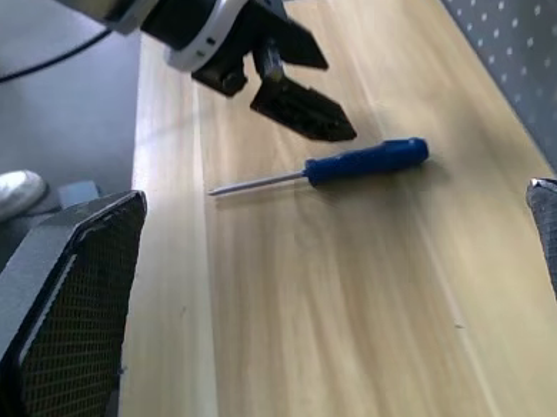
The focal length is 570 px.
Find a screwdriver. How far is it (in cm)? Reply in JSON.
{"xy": [394, 154], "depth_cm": 39.6}
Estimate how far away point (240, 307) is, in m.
0.340
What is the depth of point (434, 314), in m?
0.322
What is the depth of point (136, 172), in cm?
43.3
